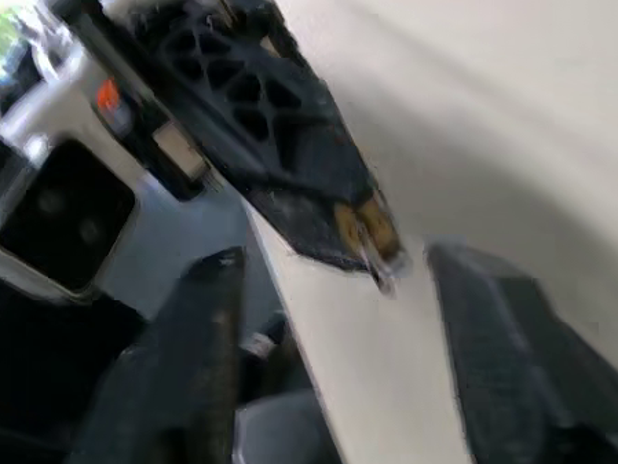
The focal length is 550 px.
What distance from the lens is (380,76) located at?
288mm

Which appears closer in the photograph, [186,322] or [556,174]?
[186,322]

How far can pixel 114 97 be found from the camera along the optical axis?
14.8 centimetres

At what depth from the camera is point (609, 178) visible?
18.5cm

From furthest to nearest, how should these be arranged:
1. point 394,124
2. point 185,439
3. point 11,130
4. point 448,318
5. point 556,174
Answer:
1. point 394,124
2. point 556,174
3. point 11,130
4. point 448,318
5. point 185,439

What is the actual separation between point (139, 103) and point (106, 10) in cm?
2.4

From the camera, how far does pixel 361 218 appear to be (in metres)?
0.10

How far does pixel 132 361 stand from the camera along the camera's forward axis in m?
0.07

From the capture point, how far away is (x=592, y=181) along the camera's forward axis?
18.9 cm

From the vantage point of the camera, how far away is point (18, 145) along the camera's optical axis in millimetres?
159

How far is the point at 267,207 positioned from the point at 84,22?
56mm

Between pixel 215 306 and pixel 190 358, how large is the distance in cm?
1.0

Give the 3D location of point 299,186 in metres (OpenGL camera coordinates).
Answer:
(-0.002, 0.009, -0.103)

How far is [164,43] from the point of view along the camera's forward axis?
12.6 cm

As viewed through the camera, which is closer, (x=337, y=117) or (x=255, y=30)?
(x=337, y=117)

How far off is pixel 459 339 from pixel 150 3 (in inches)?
4.48

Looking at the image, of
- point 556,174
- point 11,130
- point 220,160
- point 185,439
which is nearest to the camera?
point 185,439

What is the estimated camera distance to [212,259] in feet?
0.29

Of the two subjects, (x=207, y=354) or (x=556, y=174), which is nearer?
(x=207, y=354)

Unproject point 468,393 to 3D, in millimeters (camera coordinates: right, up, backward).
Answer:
(23, -23, -79)

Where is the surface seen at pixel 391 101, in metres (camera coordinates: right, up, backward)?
(0.042, 0.066, -0.274)

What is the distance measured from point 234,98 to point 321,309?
0.16 m

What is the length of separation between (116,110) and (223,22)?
0.04 meters
